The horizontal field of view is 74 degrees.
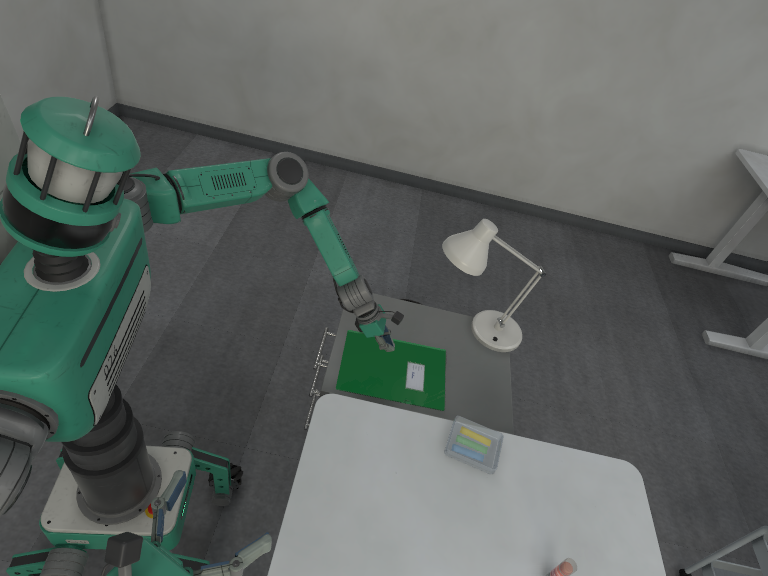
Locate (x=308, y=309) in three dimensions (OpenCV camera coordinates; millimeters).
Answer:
(-355, 101, 2403)

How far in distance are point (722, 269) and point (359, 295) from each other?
2955mm

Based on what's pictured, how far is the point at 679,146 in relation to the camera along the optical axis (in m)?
2.914

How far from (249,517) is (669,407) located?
192.8cm

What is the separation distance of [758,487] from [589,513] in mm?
1582

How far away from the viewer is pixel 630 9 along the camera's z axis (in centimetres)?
249.2

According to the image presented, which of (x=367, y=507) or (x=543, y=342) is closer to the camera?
(x=367, y=507)

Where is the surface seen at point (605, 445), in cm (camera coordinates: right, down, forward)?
(94.3, 67.1, 217.5)

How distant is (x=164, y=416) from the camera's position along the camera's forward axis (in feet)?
6.218

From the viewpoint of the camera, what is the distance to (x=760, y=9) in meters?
2.419

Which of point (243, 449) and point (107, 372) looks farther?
point (243, 449)

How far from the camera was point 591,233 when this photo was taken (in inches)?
131.14

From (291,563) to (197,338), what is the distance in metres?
1.402

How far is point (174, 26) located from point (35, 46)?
2.338ft

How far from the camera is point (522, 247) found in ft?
10.095

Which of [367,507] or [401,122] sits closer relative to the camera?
[367,507]

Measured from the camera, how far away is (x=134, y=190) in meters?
1.020

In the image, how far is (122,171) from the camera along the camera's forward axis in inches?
25.70

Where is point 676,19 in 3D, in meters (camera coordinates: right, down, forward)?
(1.428, -1.311, 2.494)

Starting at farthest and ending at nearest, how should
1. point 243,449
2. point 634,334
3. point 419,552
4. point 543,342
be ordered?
point 634,334 > point 543,342 > point 243,449 > point 419,552

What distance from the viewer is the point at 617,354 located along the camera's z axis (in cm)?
258.0

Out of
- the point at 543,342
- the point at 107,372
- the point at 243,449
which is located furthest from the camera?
the point at 543,342

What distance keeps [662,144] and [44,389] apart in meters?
3.180
